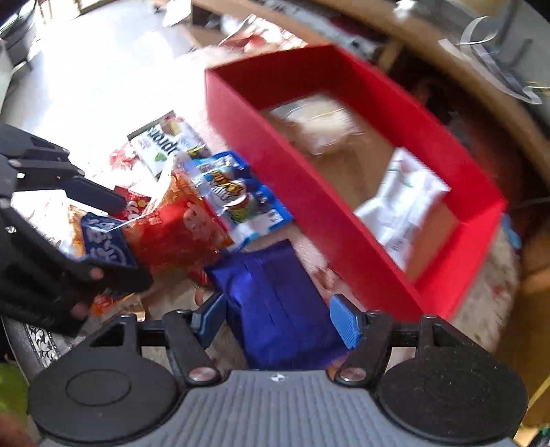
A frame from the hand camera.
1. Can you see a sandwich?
Nope
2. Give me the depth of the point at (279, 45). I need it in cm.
33.7
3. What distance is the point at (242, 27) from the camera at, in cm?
35.2
